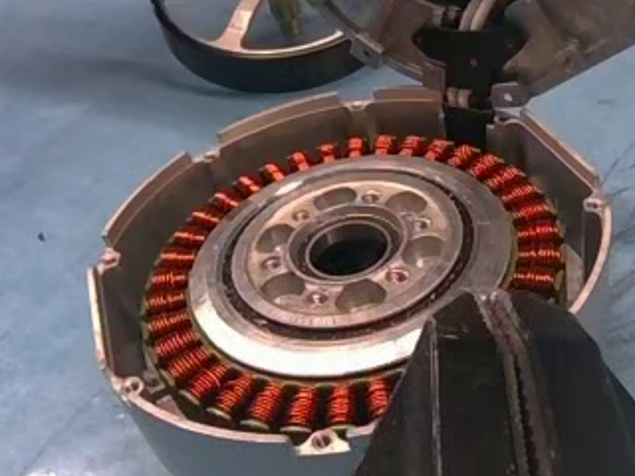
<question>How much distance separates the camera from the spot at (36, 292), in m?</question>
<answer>It's about 0.209 m away.</answer>
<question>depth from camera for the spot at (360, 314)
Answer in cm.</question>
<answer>Approximately 13.8 cm.</answer>
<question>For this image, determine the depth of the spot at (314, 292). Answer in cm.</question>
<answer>Looks like 14.6 cm.</answer>
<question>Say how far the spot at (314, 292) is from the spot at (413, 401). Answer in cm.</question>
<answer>Approximately 7.0 cm.</answer>
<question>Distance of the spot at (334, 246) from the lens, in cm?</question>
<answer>Approximately 16.1 cm.</answer>
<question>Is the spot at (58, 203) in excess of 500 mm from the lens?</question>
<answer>nope</answer>
